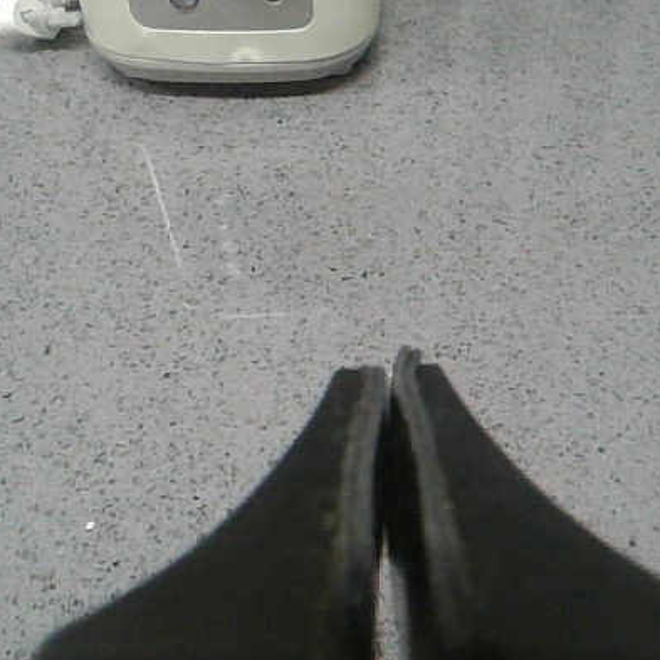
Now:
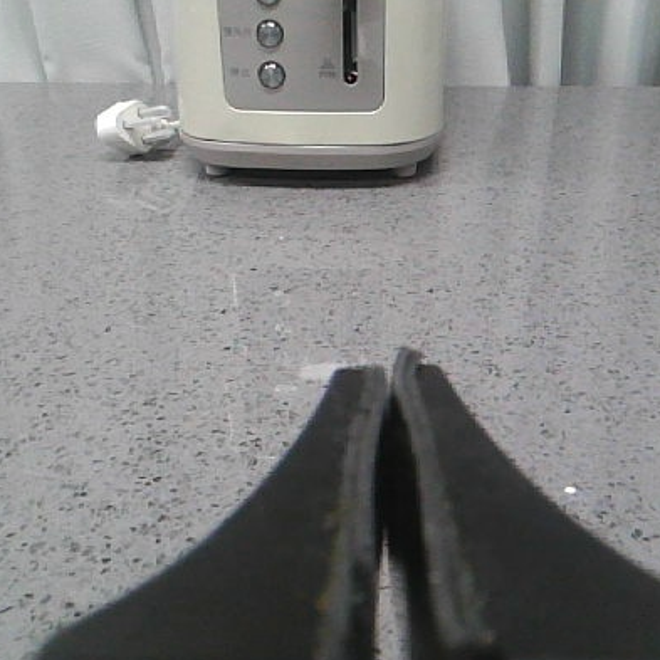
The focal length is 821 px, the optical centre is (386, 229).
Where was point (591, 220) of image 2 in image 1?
[530, 148]
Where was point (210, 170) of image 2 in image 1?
[127, 76]
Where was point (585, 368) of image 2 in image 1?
[505, 389]
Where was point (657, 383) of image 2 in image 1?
[569, 409]
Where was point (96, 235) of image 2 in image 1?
[17, 193]
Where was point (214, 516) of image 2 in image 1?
hidden
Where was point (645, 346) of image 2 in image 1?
[564, 354]
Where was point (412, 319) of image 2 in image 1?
[346, 322]
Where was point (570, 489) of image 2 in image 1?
hidden
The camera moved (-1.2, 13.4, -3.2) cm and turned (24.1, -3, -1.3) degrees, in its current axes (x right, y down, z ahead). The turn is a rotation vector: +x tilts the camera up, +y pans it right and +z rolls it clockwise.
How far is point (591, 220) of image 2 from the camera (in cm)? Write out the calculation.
In image 1: (530, 148)
Lens distortion: small
Corrected for the turn = (530, 148) rotated by (-24.1, 3, 1.3) degrees = (582, 508)
Disparity in y = 508 - 220 = 288 px
Pixels from centre = 508 - 229 = 279 px
Depth = (focal length * move down - pixels from centre * move ahead) / disparity = (821 * 13.4 - 279 * (-3.2)) / 288 = (11001.4 - (-892.8)) / 288 = 11894.2 / 288 = 41.3 cm
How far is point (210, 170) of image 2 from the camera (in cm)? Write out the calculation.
In image 1: (127, 76)
Lens distortion: small
Corrected for the turn = (127, 76) rotated by (-24.1, 3, 1.3) degrees = (171, 421)
Disparity in y = 421 - 170 = 251 px
Pixels from centre = 421 - 229 = 192 px
Depth = (focal length * move down - pixels from centre * move ahead) / disparity = (821 * 13.4 - 192 * (-3.2)) / 251 = (11001.4 - (-614.4)) / 251 = 11615.8 / 251 = 46.3 cm
